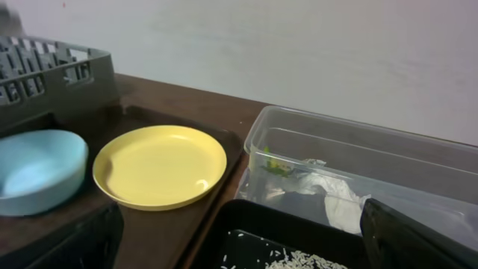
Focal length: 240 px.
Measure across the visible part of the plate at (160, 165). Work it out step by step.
Actual size ≈ 18.3 cm
Opposite edges: (92, 168), (225, 168)
Apparent size = 225 - 92 = 133 px
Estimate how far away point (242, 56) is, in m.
0.58
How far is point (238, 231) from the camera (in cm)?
28.4
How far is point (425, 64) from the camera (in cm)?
48.4
